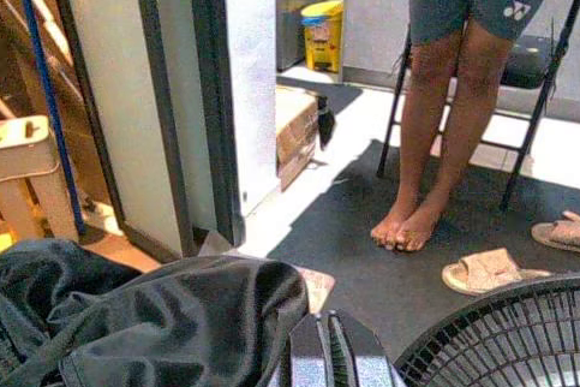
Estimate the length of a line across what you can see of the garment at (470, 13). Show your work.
Actual size ≈ 26.9 cm
Endpoints: (410, 13), (534, 13)
Apparent size = 534 − 410 = 124 px
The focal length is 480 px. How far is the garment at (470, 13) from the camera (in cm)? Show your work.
Distance from the camera = focal length × actual size / apparent size = 480 × 26.9 / 124 = 104.1 cm
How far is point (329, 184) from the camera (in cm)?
154.5
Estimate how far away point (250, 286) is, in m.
0.33
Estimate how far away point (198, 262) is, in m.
0.39
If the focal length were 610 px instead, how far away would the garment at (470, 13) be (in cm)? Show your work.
Distance from the camera = focal length × actual size / apparent size = 610 × 26.9 / 124 = 132.3 cm
